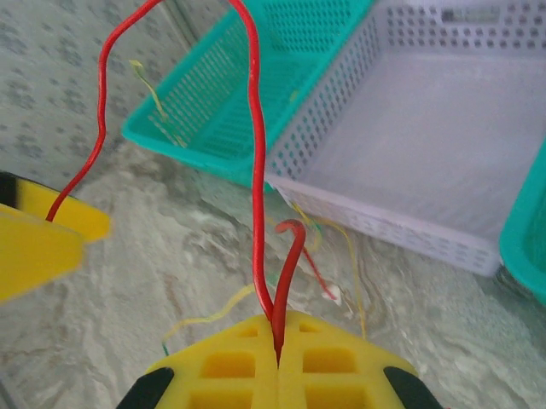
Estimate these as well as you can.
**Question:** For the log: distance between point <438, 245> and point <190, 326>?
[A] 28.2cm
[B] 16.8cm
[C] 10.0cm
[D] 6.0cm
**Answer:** A

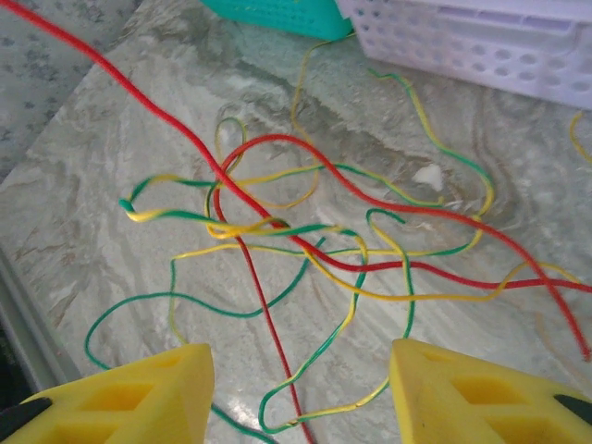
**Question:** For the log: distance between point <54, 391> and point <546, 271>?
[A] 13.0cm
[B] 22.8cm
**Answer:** B

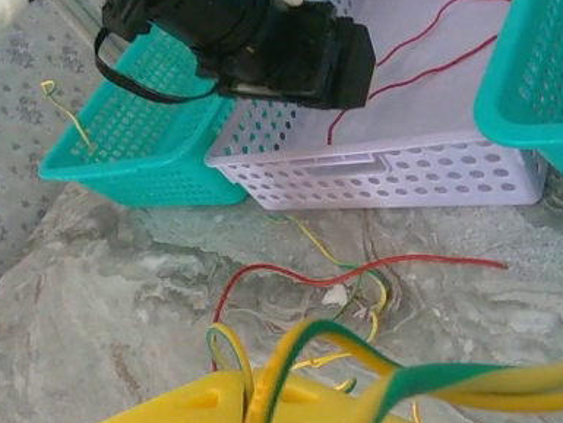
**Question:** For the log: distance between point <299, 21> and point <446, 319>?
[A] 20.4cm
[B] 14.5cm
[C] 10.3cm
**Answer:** A

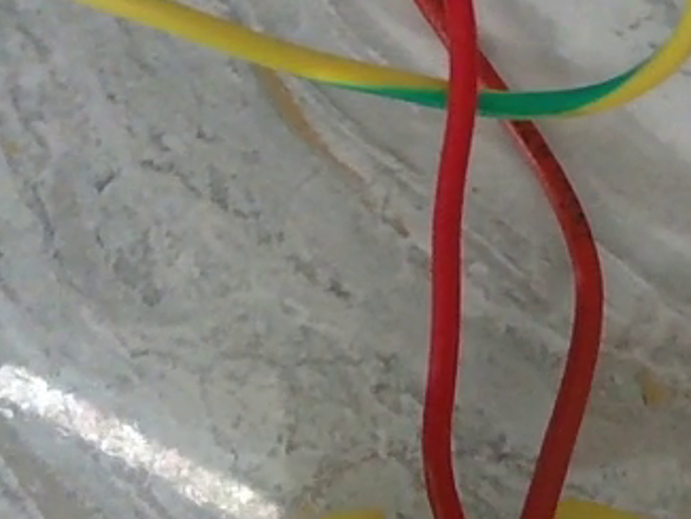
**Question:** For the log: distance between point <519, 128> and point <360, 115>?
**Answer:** 1.9cm

